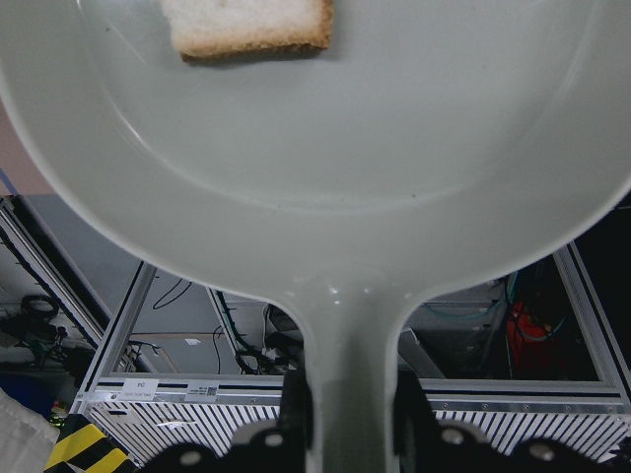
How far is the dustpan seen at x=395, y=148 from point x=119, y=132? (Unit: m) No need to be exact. 0.11 m
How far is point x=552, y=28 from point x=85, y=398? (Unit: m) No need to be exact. 1.12 m
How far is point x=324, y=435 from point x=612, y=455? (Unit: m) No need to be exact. 1.23 m
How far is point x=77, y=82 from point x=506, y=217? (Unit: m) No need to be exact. 0.16 m
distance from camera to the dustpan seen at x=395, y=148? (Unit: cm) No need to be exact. 19 cm
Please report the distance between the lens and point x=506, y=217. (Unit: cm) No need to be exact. 16 cm
